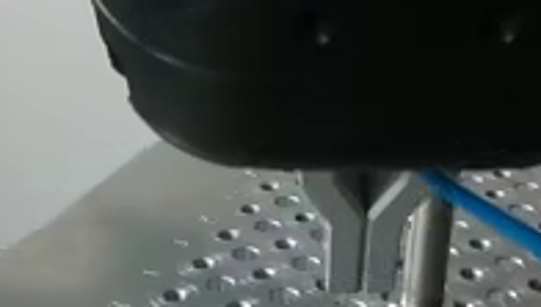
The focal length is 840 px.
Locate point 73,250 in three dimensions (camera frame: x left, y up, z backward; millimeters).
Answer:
(63, -31, -268)

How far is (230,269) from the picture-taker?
0.839 ft

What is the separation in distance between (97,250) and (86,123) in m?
1.148

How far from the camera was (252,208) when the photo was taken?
11.63 inches

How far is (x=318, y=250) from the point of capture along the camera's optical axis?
26.6cm

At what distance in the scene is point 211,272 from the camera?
9.98 inches

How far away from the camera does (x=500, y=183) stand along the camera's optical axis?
0.310 metres

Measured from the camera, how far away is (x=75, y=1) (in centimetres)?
130.3

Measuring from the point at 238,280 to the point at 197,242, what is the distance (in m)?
0.029

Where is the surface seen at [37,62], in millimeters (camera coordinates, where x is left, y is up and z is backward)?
(371, 143, -1373)

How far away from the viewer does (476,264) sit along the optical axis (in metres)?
0.256

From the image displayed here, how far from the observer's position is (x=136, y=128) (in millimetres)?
1358

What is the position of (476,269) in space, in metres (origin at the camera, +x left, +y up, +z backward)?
(-0.063, -0.036, -0.255)

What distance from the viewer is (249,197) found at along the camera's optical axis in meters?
0.303
